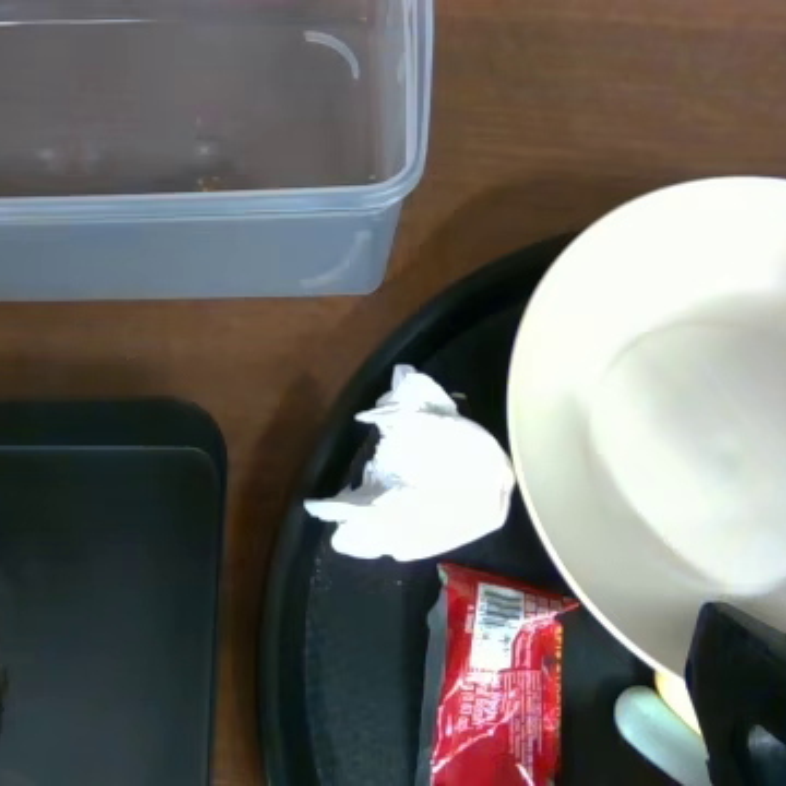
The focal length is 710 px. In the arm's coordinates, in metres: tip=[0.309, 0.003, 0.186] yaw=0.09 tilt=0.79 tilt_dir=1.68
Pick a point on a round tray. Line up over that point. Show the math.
Round tray: at (346, 603)
Where the gripper would land: (358, 646)
Error right in the image ≈ -0.006 m
Error up in the image ≈ 0.017 m
Image right, in the arm's axes = (cos(yaw), sin(yaw)) = (cos(0.09), sin(0.09)) = (0.996, 0.090)
Image up, in the arm's axes = (-sin(yaw), cos(yaw)) = (-0.090, 0.996)
Move = error right · image right + error up · image up = -0.006 · (0.996, 0.090) + 0.017 · (-0.090, 0.996) = (-0.008, 0.016) m
Target = tip + move = (0.309, 0.003) + (-0.008, 0.016) = (0.301, 0.019) m
Length of the move = √((-0.008)² + 0.016²) = 0.018 m
Lined up already (within 0.02 m)? 0.018 < 0.02, so yes
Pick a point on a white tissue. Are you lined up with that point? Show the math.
White tissue: at (429, 501)
Where the gripper would land: (358, 646)
Error right in the image ≈ 0.026 m
Error up in the image ≈ 0.050 m
Image right, in the arm's axes = (cos(yaw), sin(yaw)) = (cos(0.09), sin(0.09)) = (0.996, 0.090)
Image up, in the arm's axes = (-sin(yaw), cos(yaw)) = (-0.090, 0.996)
Move = error right · image right + error up · image up = 0.026 · (0.996, 0.090) + 0.050 · (-0.090, 0.996) = (0.021, 0.052) m
Target = tip + move = (0.309, 0.003) + (0.021, 0.052) = (0.330, 0.055) m
Length of the move = √(0.021² + 0.052²) = 0.056 m
Lined up (within 0.02 m)? 0.056 ≥ 0.02, so no
